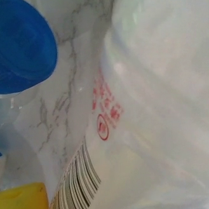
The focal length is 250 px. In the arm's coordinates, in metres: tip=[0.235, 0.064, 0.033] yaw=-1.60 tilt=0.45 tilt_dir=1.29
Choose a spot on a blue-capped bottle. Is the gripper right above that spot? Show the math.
Blue-capped bottle: at (3, 42)
Going straight down, the gripper lands at: (153, 167)
Gap right in the picture ≈ -0.037 m
Gap up in the picture ≈ 0.057 m
Picture right, in the arm's axes = (cos(yaw), sin(yaw)) = (cos(-1.60), sin(-1.60)) = (-0.029, -1.000)
Picture up, in the arm's axes = (-sin(yaw), cos(yaw)) = (1.000, -0.029)
Move = gap right × picture right + gap up × picture up = -0.037 × (-0.029, -1.000) + 0.057 × (1.000, -0.029) = (0.058, 0.035) m
New position = tip + move = (0.235, 0.064) + (0.058, 0.035) = (0.293, 0.099) m
Distance to move = √(0.058² + 0.035²) = 0.068 m
Lined up (within 0.02 m)? 0.068 ≥ 0.02, so no
